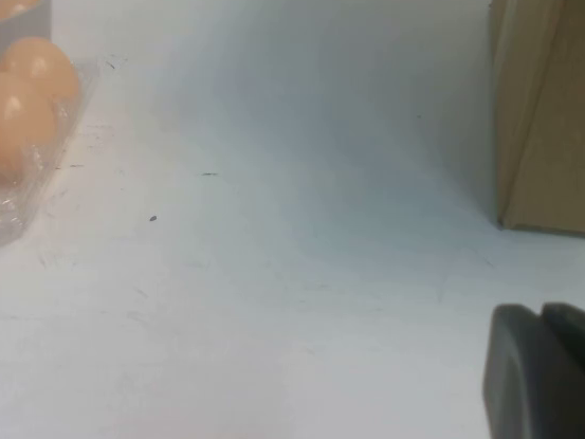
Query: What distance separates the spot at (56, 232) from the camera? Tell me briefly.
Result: The distance between the lens and the spot at (56, 232) is 33.5 cm.
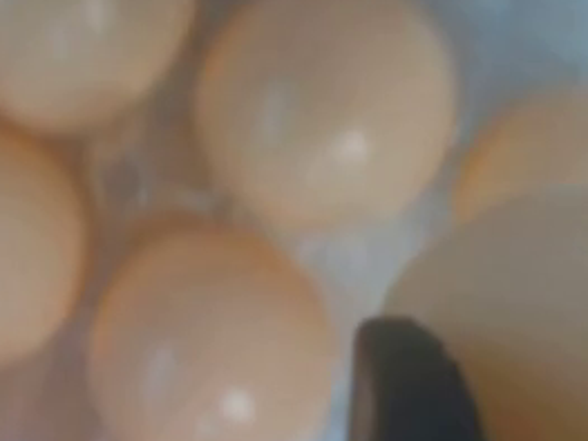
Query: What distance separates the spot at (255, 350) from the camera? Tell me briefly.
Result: The distance between the lens and the spot at (255, 350) is 21.7 cm.
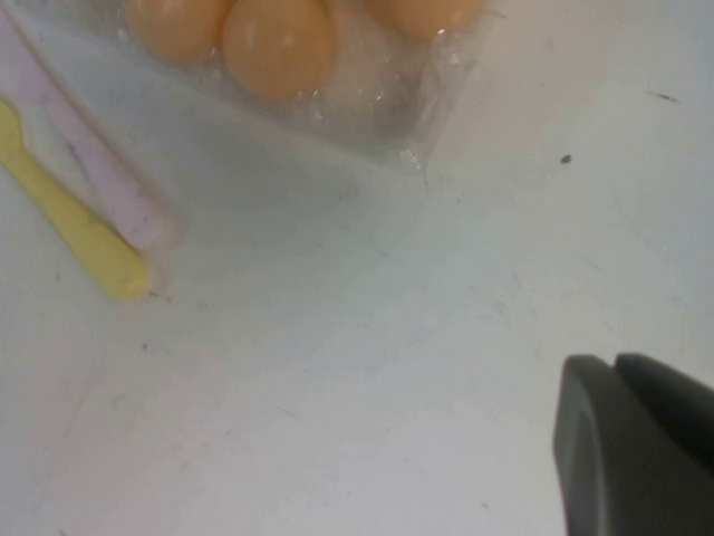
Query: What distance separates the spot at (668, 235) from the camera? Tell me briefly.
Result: The distance between the lens and the spot at (668, 235) is 28.0 cm.
